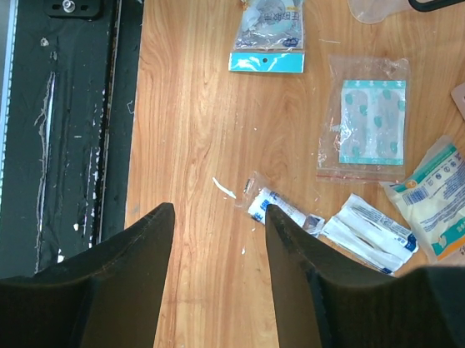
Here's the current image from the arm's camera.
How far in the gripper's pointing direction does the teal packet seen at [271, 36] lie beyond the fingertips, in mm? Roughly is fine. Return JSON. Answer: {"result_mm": 245}
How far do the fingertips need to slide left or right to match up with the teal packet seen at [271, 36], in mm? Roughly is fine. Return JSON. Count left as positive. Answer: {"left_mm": -47}
